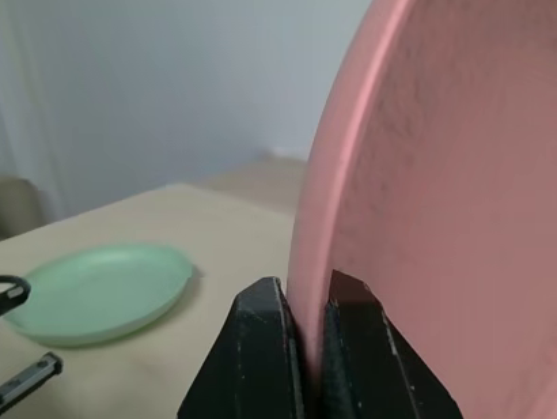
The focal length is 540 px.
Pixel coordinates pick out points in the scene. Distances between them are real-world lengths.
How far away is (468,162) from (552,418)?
0.10m

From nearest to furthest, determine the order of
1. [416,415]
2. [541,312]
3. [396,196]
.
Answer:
[416,415], [396,196], [541,312]

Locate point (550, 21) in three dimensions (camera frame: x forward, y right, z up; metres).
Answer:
(0.137, 0.065, 0.045)

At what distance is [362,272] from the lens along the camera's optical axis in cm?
10.5

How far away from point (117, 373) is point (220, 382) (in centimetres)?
38.5

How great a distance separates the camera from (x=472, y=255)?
0.435 feet

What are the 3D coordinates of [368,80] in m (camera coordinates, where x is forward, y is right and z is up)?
(0.076, 0.012, 0.017)

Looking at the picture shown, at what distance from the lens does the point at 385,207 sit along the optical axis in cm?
10.9

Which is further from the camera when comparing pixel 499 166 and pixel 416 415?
pixel 499 166

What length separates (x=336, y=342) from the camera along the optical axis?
0.232ft

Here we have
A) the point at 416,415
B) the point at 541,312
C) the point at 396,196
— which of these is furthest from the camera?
the point at 541,312

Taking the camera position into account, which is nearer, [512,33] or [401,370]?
[401,370]

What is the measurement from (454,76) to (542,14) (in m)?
0.04

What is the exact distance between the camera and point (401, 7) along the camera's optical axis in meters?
0.08

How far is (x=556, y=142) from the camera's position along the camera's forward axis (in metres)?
0.15

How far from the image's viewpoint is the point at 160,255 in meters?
0.60

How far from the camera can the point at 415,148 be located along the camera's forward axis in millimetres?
112

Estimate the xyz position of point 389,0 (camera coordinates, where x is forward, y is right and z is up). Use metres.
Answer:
(0.081, 0.016, 0.030)

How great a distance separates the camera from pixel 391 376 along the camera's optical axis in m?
0.07

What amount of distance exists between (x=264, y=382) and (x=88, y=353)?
426 millimetres

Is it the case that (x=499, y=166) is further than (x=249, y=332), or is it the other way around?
(x=499, y=166)

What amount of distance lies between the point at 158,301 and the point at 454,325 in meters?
0.42

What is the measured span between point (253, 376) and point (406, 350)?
0.067ft
